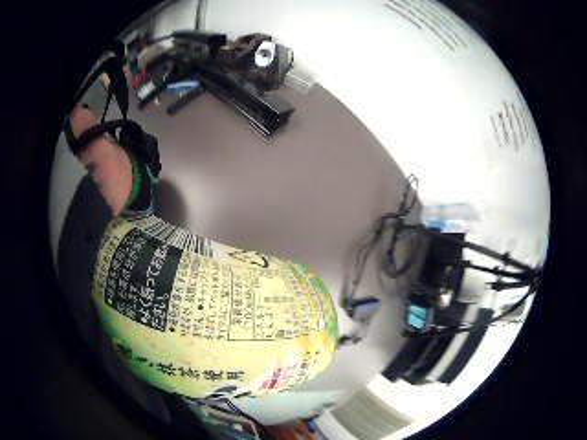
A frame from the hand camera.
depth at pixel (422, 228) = 35.2 cm
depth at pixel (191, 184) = 18.6 cm
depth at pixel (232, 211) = 20.6 cm
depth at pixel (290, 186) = 24.4 cm
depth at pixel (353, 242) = 27.7 cm
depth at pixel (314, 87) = 28.8 cm
